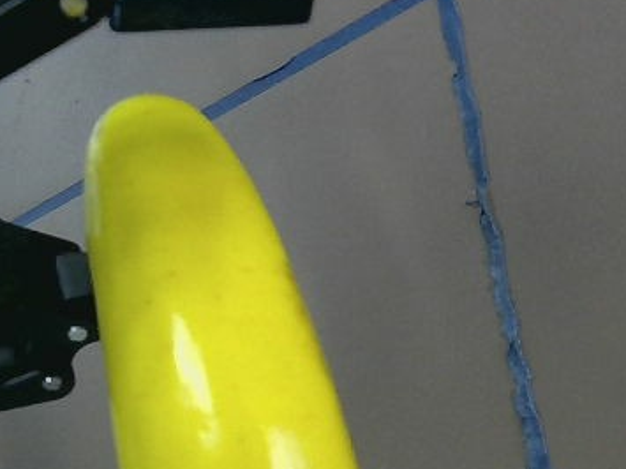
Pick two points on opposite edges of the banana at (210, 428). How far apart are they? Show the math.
Real size: about 3.7 cm
Edges: (118, 447), (338, 403)
Apparent size = sqrt((338 - 118)^2 + (447 - 403)^2) = 224 px
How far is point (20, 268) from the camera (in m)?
0.182
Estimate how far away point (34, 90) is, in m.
0.601
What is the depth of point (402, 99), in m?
0.376
